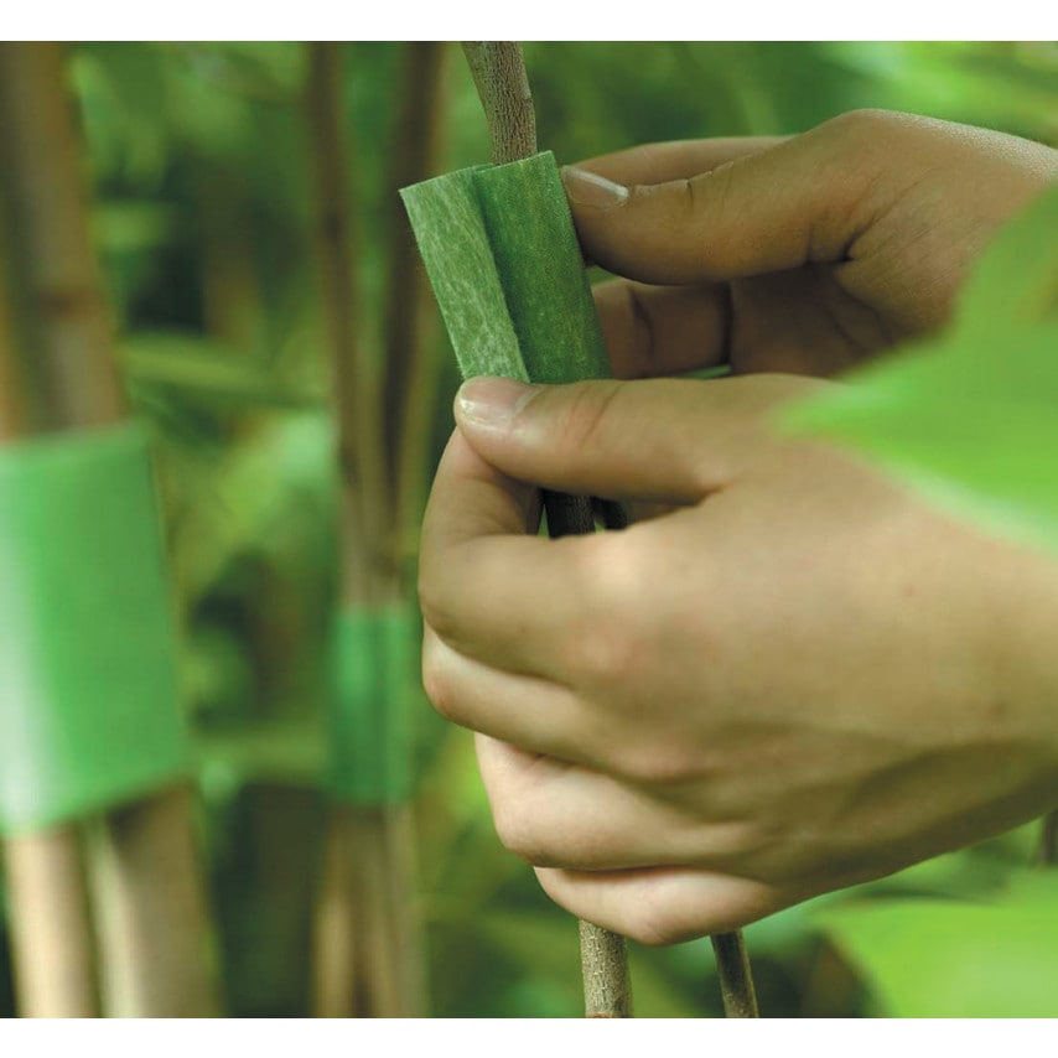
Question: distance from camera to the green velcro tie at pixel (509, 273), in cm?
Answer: 31.5 centimeters

